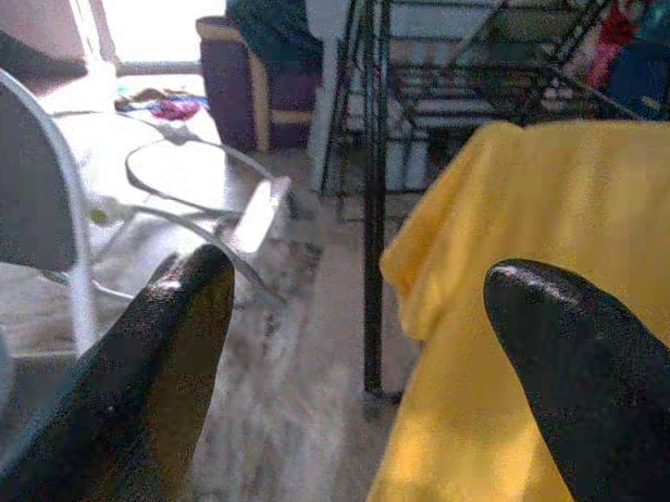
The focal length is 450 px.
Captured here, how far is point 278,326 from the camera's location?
3.530 ft

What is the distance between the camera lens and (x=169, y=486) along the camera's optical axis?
0.235 ft

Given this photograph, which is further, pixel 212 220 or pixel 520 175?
pixel 212 220

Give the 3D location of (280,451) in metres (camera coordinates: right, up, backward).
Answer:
(-0.104, -0.382, -0.845)

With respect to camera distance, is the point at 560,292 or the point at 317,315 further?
the point at 317,315

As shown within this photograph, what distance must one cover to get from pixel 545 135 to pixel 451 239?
0.11 metres

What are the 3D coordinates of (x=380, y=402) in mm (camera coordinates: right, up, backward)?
(90, -302, -885)

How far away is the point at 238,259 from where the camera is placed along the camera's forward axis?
0.98 meters

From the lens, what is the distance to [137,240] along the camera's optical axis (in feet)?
4.21

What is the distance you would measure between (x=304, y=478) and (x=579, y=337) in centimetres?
84.4

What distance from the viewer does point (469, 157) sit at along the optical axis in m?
0.34

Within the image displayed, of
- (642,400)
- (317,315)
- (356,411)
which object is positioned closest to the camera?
(642,400)

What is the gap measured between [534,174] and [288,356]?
79.7 centimetres

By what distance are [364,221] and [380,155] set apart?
0.374ft

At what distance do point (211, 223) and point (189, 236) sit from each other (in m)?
0.08

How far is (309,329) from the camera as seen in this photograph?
1075 mm

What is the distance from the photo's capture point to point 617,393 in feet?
0.21

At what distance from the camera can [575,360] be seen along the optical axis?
0.07 metres

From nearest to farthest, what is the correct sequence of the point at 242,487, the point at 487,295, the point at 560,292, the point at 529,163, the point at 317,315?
the point at 560,292, the point at 487,295, the point at 529,163, the point at 242,487, the point at 317,315

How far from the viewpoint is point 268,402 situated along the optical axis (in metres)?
0.92

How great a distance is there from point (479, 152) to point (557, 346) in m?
0.28

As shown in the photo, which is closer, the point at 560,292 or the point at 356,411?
the point at 560,292

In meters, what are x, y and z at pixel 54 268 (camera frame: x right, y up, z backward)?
(-0.253, -0.016, -0.402)
